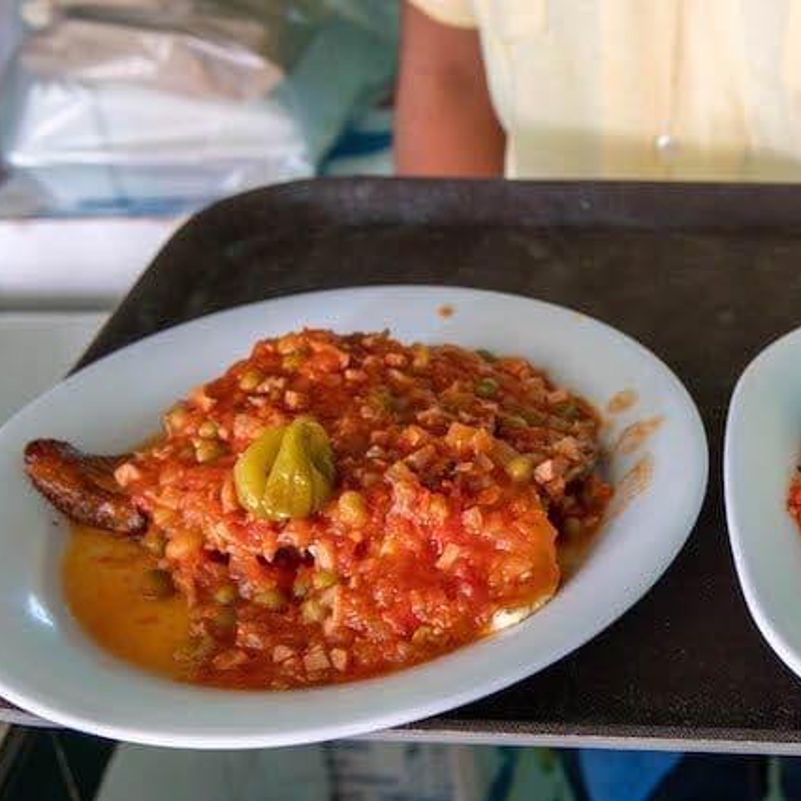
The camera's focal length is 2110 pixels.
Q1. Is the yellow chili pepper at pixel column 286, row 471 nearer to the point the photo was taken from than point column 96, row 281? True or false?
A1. true

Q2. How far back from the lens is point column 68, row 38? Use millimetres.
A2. around 1057 millimetres

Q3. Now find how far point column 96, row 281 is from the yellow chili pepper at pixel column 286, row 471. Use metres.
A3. around 0.41 metres

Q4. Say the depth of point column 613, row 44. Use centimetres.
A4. around 91 centimetres

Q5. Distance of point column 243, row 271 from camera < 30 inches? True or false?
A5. false

